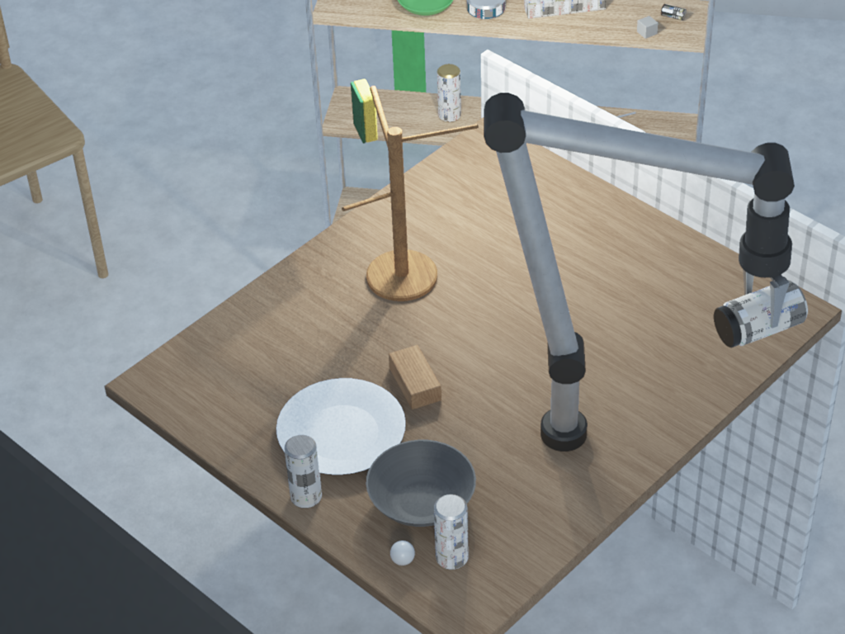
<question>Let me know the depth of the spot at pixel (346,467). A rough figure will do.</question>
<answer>3.1 m</answer>
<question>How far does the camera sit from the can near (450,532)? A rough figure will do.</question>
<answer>2.9 m</answer>
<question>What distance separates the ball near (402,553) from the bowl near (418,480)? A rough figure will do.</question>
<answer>0.2 m</answer>
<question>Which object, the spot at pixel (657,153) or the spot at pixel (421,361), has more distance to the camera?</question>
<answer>the spot at pixel (421,361)</answer>
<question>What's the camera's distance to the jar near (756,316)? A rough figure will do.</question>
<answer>2.9 m</answer>
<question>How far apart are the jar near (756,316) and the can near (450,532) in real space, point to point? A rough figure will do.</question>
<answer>0.6 m</answer>
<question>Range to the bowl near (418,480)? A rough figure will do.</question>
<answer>3.1 m</answer>
